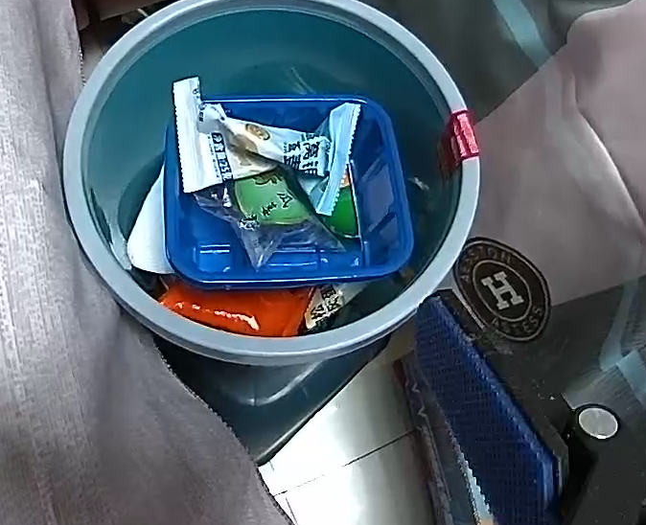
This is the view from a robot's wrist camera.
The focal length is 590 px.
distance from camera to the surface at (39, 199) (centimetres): 23.6
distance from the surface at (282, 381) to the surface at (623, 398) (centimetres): 31.6
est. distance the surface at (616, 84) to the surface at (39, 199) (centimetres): 27.1
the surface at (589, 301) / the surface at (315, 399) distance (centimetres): 31.7
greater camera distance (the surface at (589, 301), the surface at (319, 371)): surface at (319, 371)
